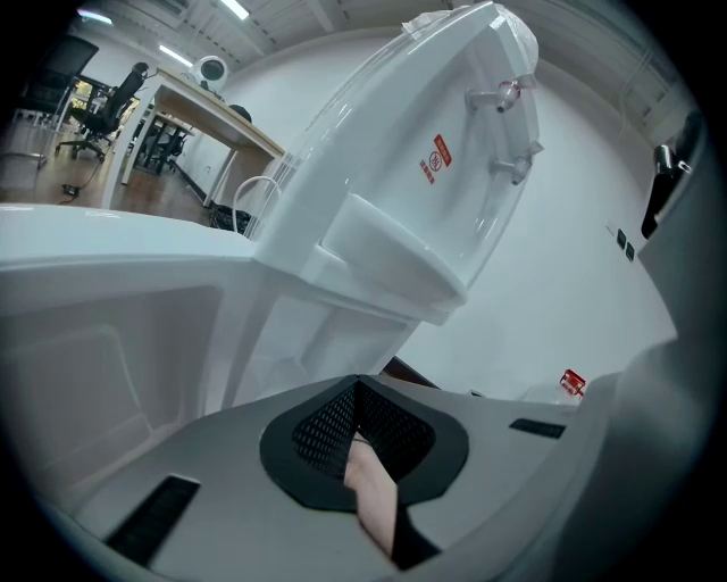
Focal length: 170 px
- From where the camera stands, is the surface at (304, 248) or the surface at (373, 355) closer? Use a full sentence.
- Looking at the surface at (304, 248) and the surface at (373, 355), what sits nearer the lens is the surface at (304, 248).
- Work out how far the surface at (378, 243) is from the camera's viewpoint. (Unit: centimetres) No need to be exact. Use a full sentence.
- As far as I can tell, the surface at (378, 243) is 10 cm from the camera.
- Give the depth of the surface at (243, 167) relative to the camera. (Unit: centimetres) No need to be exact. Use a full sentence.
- In camera coordinates, the surface at (243, 167) has a depth of 104 cm.
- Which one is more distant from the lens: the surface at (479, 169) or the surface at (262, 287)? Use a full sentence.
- Measured from the camera, the farther of the surface at (479, 169) and the surface at (262, 287) is the surface at (479, 169).
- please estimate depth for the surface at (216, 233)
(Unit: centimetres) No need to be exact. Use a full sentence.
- The range from the camera to the surface at (216, 233) is 9 cm.
